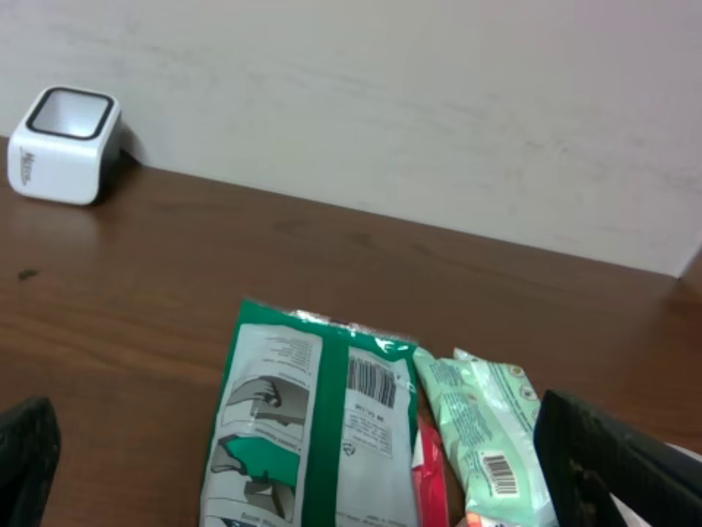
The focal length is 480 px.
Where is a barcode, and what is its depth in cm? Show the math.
Position in the image: (372, 379)
Edges: (348, 369), (394, 391)
Size in pixels = √((394 − 348)² + (391 − 369)²) = 51 px
Physical size ≈ 3.5 cm
Distance from the camera = focal length × physical size ÷ size in pixels = 480 × 3.5 ÷ 51 = 32.9 cm
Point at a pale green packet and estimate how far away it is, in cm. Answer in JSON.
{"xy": [483, 395], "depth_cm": 32.7}
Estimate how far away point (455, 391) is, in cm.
32.8
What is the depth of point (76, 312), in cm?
35.6
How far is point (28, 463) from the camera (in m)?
0.09
